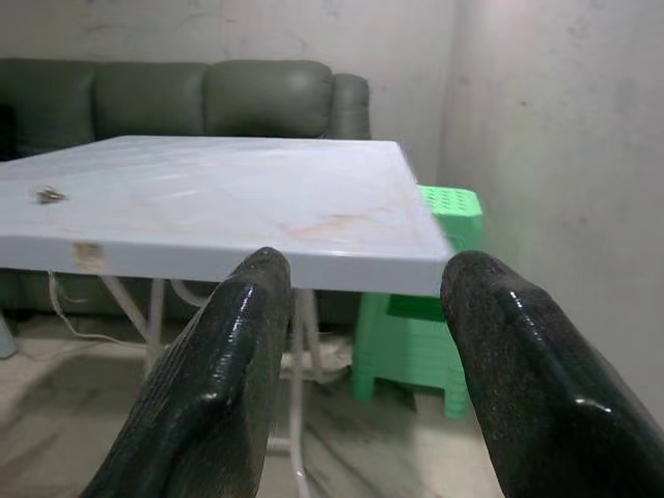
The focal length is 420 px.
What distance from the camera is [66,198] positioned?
56.0 cm

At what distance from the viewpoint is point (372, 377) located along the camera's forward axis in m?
1.084

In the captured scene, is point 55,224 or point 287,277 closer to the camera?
point 287,277

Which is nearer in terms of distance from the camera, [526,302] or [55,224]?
[526,302]

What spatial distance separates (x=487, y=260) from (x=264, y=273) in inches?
1.82

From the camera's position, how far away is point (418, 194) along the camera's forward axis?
2.008 feet

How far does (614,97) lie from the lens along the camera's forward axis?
0.629m

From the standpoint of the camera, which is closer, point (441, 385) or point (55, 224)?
point (55, 224)

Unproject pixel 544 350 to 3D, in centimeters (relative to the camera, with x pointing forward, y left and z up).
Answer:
(6.2, -3.1, -1.6)

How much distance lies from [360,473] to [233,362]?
3.246 ft

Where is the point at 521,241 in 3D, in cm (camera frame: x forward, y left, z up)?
(92.4, -41.6, 0.7)

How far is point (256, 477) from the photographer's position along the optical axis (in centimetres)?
7.3

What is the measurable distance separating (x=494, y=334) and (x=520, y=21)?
114.4cm

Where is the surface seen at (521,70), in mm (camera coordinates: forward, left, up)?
(971, -439, 404)

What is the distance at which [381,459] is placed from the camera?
3.124 feet

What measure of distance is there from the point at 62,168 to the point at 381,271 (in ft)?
2.144

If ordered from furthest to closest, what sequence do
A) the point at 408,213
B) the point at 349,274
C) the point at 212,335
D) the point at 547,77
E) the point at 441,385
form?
the point at 441,385
the point at 547,77
the point at 408,213
the point at 349,274
the point at 212,335

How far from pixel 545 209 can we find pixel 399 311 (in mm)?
392

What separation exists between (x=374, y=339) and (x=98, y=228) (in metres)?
0.735

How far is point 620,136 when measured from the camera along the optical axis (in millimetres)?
610

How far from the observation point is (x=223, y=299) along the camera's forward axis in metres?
0.073

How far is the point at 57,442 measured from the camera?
0.977m

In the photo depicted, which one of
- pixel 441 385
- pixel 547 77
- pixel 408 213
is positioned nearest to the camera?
pixel 408 213
